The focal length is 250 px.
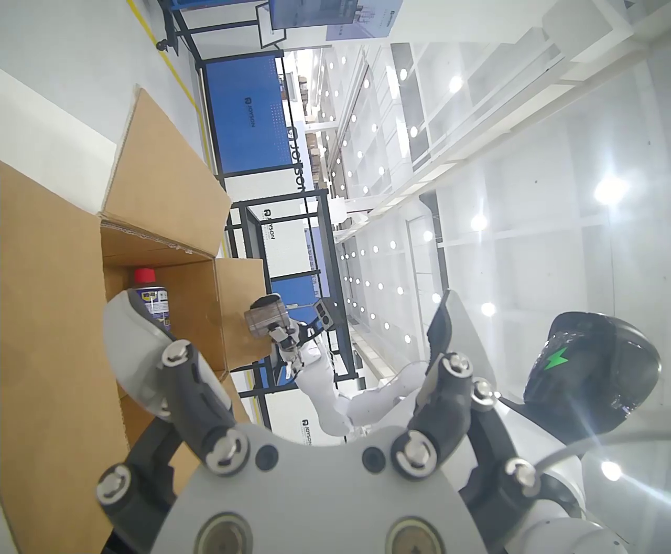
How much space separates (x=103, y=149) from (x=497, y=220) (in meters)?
4.675

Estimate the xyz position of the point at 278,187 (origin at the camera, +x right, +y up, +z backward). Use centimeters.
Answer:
(-55.5, 125.2, -331.1)

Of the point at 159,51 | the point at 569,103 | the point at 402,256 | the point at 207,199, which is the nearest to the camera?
the point at 207,199

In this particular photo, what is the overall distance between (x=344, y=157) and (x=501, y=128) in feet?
10.302

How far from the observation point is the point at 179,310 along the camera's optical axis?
0.482m

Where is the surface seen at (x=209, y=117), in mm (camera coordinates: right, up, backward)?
(-1403, 2076, -3081)

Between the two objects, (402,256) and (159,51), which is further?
(402,256)

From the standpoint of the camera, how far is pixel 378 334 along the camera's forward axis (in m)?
6.483

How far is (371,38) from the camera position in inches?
114.26

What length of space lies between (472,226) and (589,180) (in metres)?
1.582

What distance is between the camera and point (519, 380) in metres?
3.685

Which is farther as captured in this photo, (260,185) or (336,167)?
(336,167)

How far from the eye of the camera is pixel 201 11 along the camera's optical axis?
7.523 feet

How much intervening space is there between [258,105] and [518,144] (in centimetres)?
371.4

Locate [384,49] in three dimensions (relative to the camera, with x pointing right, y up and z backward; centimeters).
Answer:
(107.3, 389.8, -400.1)

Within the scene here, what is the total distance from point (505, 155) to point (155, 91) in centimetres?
451.7

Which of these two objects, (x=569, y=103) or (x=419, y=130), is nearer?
(x=569, y=103)

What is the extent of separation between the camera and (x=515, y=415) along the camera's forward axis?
40.7 cm

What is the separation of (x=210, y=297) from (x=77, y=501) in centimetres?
38.5

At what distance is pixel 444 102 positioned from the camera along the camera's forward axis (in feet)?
13.067

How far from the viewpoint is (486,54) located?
3.261 m

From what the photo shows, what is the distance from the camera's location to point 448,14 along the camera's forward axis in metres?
2.622

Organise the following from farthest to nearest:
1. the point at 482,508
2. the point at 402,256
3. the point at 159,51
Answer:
the point at 402,256 → the point at 159,51 → the point at 482,508
